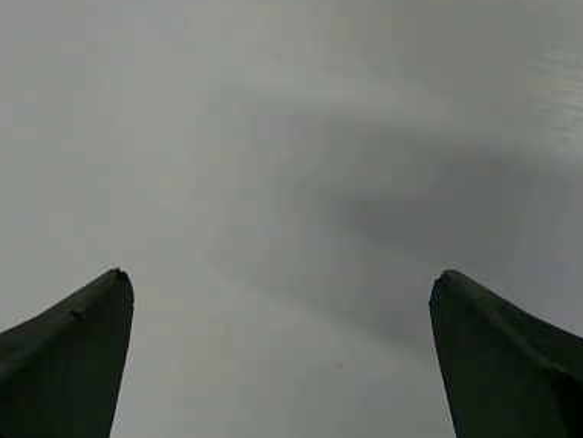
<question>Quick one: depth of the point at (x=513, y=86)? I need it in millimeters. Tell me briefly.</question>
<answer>In camera coordinates, the point at (x=513, y=86) has a depth of 224 mm.</answer>
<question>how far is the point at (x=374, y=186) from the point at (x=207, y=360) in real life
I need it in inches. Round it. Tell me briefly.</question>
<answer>Between the point at (x=207, y=360) and the point at (x=374, y=186), the distance is 5 in.</answer>
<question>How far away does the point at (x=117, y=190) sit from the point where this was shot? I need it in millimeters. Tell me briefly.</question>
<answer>The estimated depth of the point at (x=117, y=190) from the camera is 339 mm.</answer>
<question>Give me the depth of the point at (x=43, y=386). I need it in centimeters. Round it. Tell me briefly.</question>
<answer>From the viewpoint of this photo, the point at (x=43, y=386) is 10 cm away.</answer>
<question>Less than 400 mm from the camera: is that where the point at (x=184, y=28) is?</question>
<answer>Yes.</answer>
